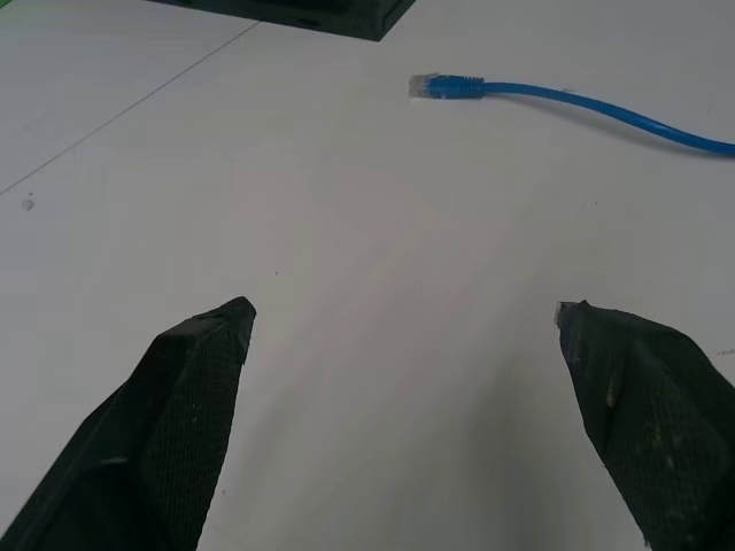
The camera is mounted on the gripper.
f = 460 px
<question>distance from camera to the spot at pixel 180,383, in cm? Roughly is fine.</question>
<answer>7 cm.</answer>
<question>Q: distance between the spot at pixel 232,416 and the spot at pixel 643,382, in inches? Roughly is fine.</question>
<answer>Just about 3 in.</answer>
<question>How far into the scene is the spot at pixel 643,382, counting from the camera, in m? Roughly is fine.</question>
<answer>Approximately 0.07 m.</answer>
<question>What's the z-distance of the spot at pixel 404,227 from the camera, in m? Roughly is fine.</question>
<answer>Maybe 0.20 m.</answer>
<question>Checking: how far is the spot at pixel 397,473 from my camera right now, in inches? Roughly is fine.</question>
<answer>It's roughly 6 in from the lens.</answer>
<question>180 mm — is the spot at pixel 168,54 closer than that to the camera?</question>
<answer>no</answer>
